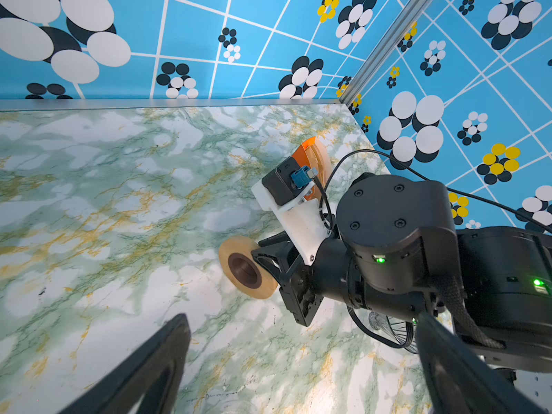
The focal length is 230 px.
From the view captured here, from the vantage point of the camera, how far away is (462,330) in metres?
0.15

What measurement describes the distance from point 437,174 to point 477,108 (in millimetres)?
191

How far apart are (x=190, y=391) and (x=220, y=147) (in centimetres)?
37.0

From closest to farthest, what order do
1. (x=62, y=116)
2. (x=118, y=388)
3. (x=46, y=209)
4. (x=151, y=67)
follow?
(x=118, y=388), (x=46, y=209), (x=62, y=116), (x=151, y=67)

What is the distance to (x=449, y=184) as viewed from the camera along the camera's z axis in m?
0.64

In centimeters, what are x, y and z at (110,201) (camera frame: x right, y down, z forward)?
(-23.8, -1.0, 36.7)

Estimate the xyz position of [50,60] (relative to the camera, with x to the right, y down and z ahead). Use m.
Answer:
(-0.335, -0.205, 0.374)

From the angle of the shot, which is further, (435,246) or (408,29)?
(408,29)

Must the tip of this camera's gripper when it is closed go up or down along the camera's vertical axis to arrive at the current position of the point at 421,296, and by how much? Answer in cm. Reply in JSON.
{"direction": "down", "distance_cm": 1.9}

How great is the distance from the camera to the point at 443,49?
1.839 feet

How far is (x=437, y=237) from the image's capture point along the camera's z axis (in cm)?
12.6

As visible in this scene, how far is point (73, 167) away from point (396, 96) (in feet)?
2.62

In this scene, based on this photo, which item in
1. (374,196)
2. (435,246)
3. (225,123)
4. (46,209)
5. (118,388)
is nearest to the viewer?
(118,388)

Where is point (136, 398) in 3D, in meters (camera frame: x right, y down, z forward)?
(-0.040, 0.052, 0.077)

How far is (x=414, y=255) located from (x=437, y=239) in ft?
0.05

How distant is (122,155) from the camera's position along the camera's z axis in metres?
0.40

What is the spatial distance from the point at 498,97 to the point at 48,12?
866 millimetres

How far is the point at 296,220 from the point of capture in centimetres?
23.5

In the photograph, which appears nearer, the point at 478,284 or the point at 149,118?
the point at 478,284

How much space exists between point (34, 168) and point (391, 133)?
829 mm

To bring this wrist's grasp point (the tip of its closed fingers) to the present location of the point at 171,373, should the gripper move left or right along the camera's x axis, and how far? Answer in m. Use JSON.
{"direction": "left", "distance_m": 0.047}

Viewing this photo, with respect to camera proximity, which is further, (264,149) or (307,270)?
(264,149)

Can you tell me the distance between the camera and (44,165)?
35.4 cm

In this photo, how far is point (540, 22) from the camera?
0.41 m

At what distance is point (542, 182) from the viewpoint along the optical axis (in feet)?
1.57

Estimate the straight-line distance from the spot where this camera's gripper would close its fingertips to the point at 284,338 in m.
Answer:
0.32

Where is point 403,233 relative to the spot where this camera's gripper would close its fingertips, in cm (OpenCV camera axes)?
(6.4, -3.1, 3.1)
